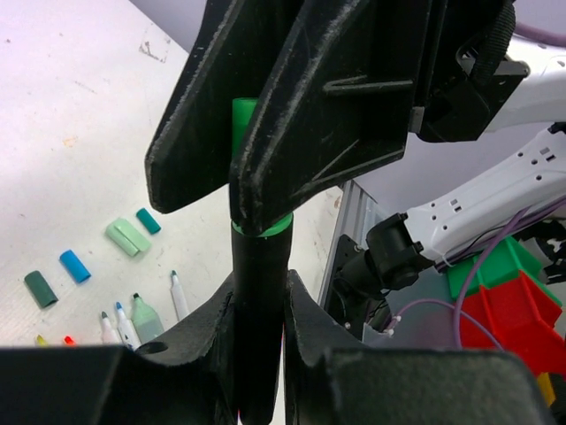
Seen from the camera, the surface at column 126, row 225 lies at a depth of 356 mm.
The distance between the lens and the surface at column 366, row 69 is 99 mm.
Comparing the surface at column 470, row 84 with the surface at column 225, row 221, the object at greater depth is the surface at column 225, row 221.
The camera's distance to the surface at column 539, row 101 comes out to 239 mm.
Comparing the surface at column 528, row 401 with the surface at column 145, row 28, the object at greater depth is the surface at column 145, row 28.
